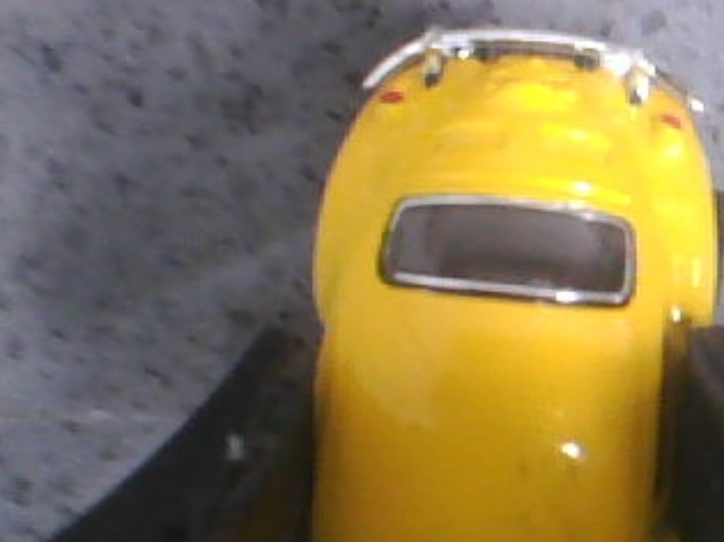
Measure the straight-line distance from the point at x=702, y=439 to the point at x=249, y=455. [centimetres]
=> 4.5
distance camera the point at x=690, y=189
[centimetres]
=> 12.3
depth from camera for the point at x=433, y=444
[centimetres]
=> 11.0
distance camera the point at x=249, y=455
[centimetres]
=> 9.3
Quick check: how far is the point at x=76, y=184 from the point at x=433, y=444 in centimetres?
=> 7.6
